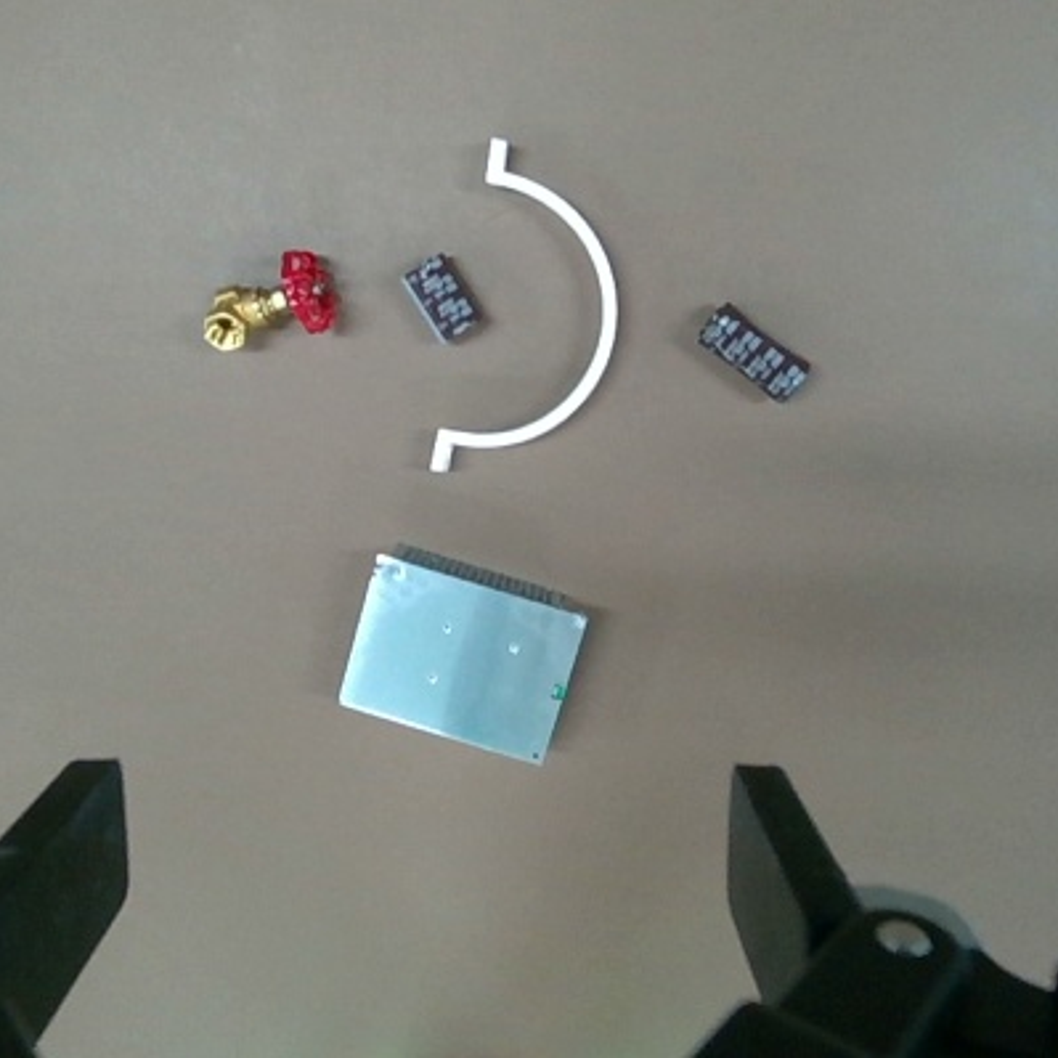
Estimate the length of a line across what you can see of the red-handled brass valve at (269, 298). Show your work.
Real size ≈ 7.5 cm
Edges: (210, 310), (333, 286)
Apparent size = √((333 - 210)² + (310 - 286)²) = 125 px
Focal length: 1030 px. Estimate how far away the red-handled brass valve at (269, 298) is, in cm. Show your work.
Distance = focal length × real size / apparent size = 1030 × 7.5 / 125 = 61.8 cm
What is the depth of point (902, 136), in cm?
59.4
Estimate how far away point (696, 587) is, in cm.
63.6
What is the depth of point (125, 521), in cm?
66.0
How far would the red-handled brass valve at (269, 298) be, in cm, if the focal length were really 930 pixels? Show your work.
Distance = focal length × real size / apparent size = 930 × 7.5 / 125 = 55.8 cm
